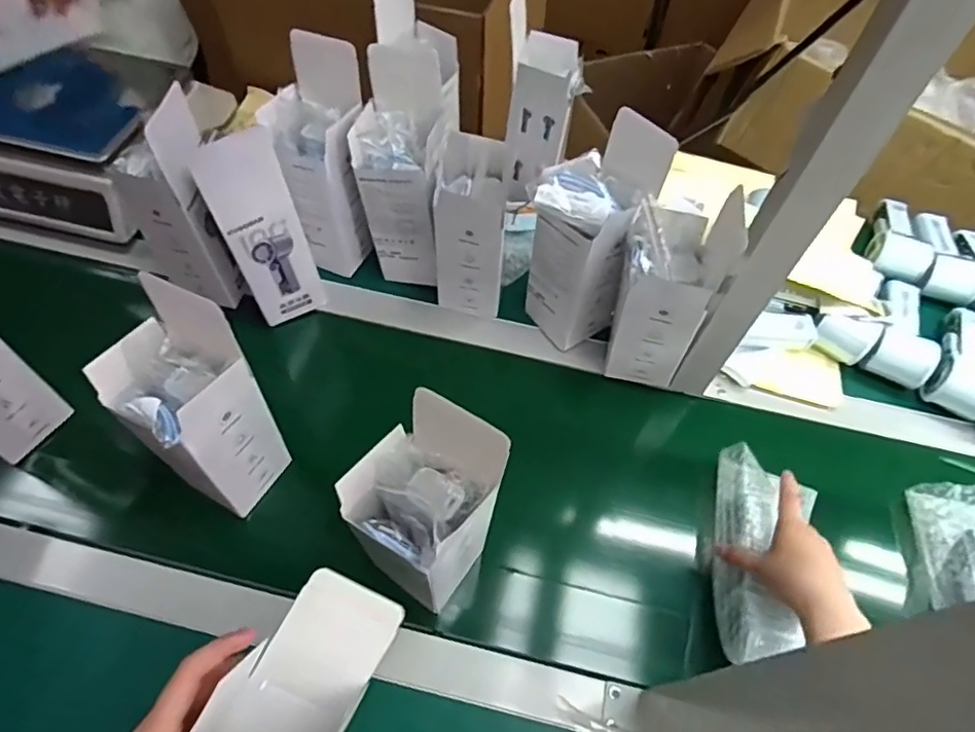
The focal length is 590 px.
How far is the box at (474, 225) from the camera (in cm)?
62.8
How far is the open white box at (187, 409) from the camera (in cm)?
48.4
